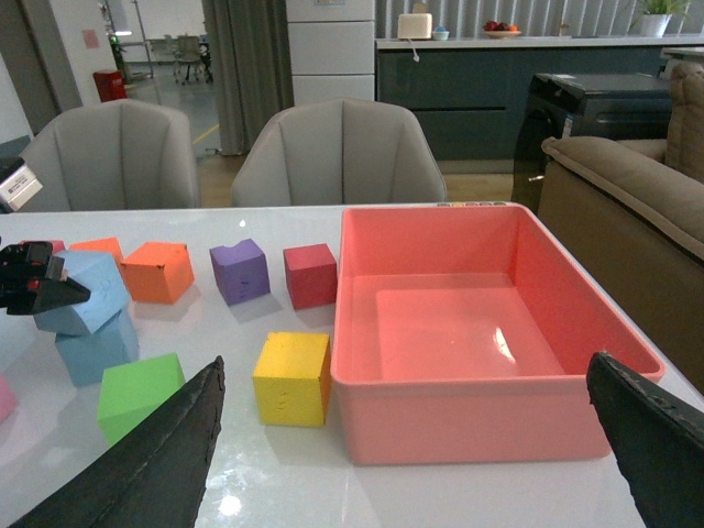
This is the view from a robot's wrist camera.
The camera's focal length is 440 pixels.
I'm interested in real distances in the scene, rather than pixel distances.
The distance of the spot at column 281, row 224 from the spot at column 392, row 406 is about 54 cm.
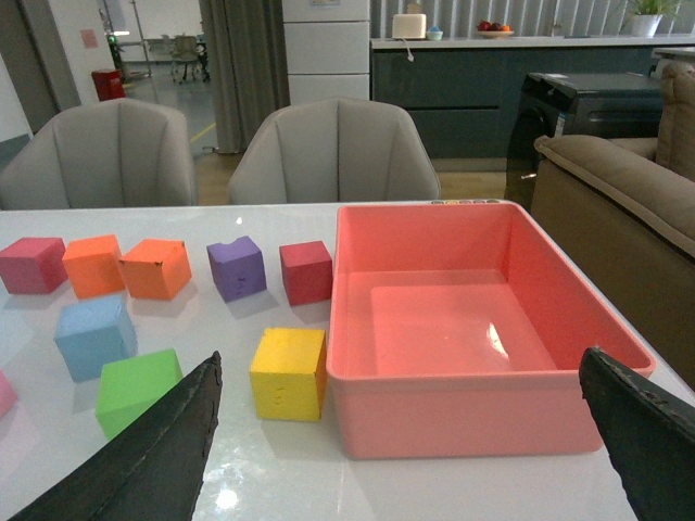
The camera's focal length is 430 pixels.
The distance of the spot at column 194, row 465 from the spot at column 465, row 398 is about 27 cm.
